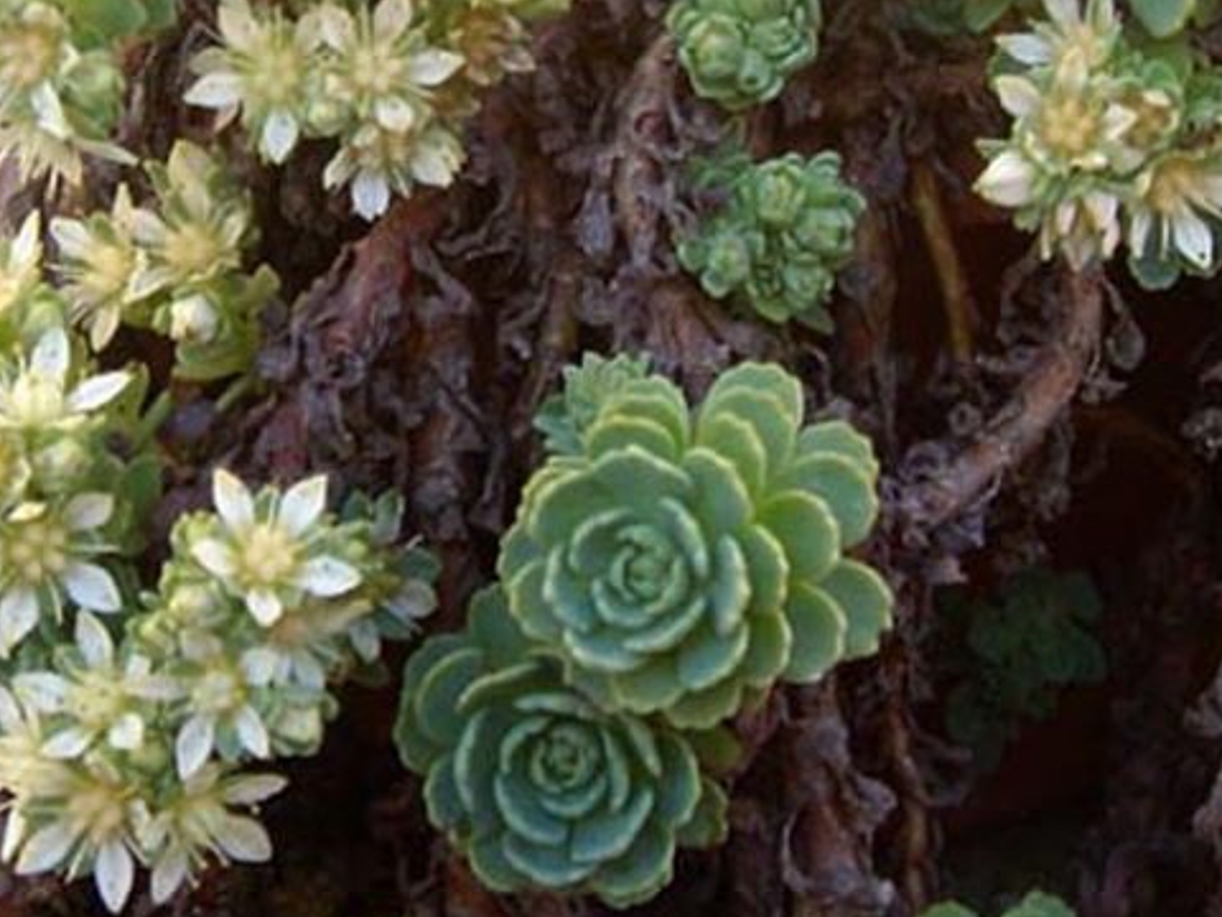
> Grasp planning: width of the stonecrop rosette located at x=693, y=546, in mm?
about 35 millimeters
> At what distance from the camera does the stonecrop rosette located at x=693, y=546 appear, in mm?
about 367 millimeters
